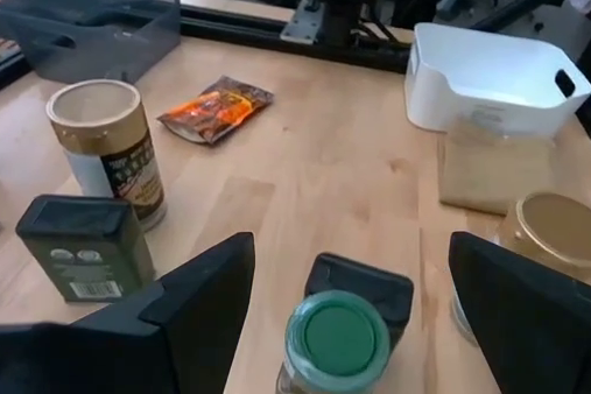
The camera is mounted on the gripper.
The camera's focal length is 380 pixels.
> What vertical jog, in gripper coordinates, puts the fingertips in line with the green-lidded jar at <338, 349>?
6.0 cm down
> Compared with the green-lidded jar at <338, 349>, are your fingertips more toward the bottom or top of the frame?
Top
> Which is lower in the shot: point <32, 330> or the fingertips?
Point <32, 330>
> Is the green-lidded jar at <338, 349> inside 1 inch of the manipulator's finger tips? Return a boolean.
False
